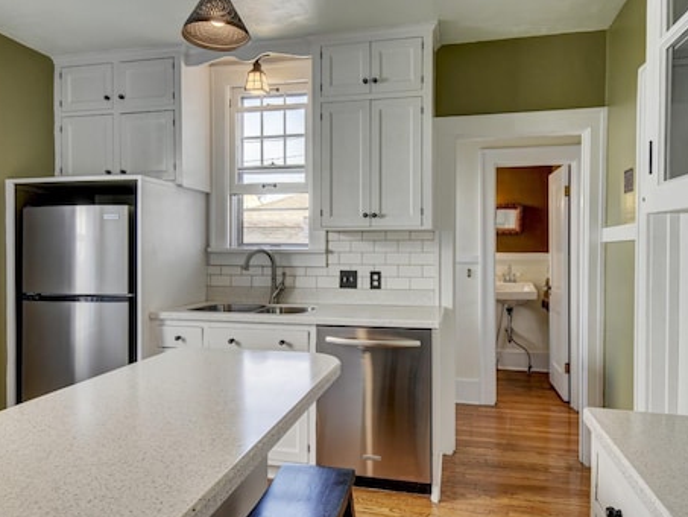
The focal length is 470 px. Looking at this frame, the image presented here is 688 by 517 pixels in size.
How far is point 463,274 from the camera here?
399cm

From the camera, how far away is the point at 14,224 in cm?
296

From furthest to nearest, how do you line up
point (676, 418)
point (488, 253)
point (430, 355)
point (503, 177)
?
1. point (503, 177)
2. point (488, 253)
3. point (430, 355)
4. point (676, 418)

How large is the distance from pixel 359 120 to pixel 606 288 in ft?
5.79

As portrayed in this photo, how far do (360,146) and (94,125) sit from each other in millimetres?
1831

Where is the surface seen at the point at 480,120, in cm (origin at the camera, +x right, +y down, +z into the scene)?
(87, -88, 296)

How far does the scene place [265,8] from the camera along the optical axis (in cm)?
259

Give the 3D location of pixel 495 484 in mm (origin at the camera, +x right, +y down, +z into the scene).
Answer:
(852, 1259, 2623)

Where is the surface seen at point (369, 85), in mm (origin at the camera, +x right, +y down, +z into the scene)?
(159, -1042, 2818)

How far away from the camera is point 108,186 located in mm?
3235

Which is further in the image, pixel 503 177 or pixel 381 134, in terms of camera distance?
pixel 503 177

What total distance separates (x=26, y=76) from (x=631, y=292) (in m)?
3.84

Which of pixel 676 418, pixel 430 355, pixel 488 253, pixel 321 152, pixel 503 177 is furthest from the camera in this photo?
pixel 503 177

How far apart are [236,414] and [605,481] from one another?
944mm

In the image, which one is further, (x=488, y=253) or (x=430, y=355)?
(x=488, y=253)

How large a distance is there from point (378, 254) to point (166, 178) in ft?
4.84

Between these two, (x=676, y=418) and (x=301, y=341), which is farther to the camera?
(x=301, y=341)

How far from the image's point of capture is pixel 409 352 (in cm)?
247

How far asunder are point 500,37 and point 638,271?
170cm

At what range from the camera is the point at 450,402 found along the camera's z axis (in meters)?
2.99

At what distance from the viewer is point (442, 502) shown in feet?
8.07

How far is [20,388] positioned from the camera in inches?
119

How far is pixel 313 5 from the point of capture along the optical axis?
8.36ft
